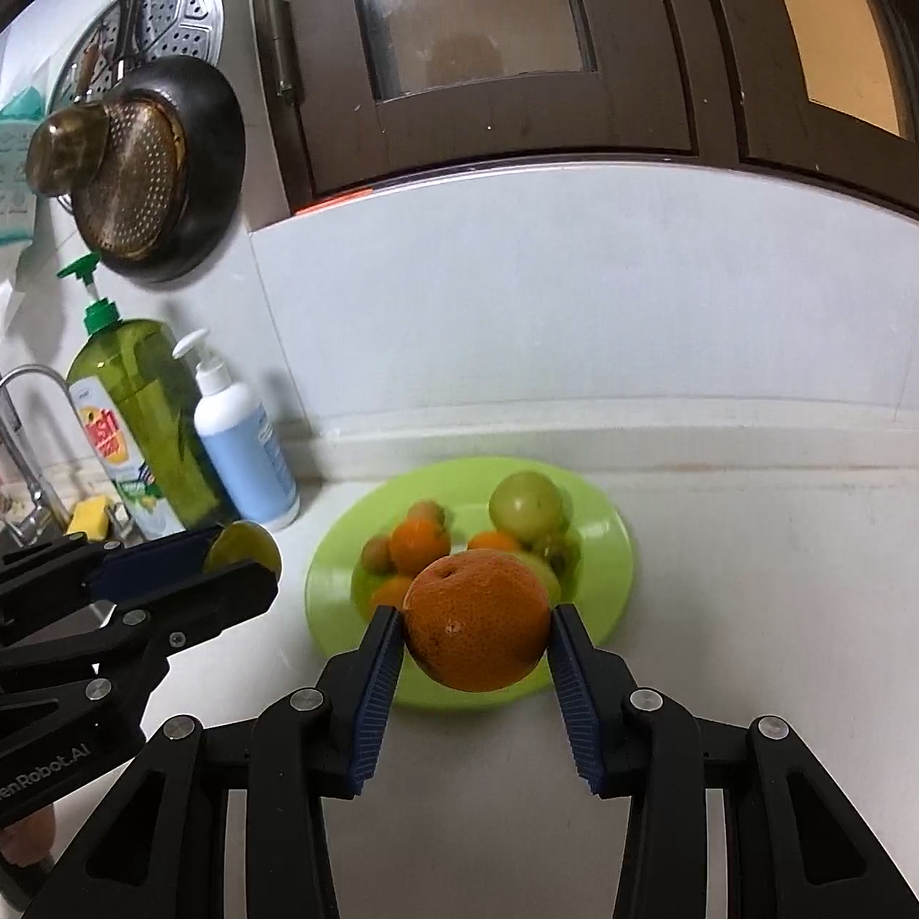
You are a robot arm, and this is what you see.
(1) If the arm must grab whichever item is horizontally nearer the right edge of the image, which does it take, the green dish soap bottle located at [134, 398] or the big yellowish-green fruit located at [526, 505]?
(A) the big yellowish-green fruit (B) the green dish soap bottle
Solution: (A) the big yellowish-green fruit
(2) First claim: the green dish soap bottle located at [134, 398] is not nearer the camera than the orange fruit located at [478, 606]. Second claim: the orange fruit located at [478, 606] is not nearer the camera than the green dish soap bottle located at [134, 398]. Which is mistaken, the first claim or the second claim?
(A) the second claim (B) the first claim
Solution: (A) the second claim
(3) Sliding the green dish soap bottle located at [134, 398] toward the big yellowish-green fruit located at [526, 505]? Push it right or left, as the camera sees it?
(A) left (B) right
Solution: (B) right
